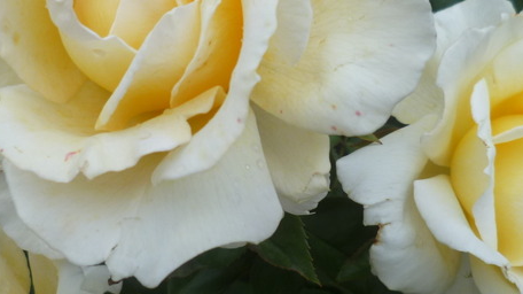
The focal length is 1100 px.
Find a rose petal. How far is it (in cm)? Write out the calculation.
Location: (148, 213)
Endpoints: (4, 224), (276, 201)
Size in the image = √((276 − 4)² + (224 − 201)²) = 273 px
True size ≈ 5.9 cm
Depth = focal length × true size ÷ size in the image = 1100 × 5.9 ÷ 273 = 23.8 cm
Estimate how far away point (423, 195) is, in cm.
26.9
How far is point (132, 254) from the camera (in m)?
0.24
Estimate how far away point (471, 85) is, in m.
0.28
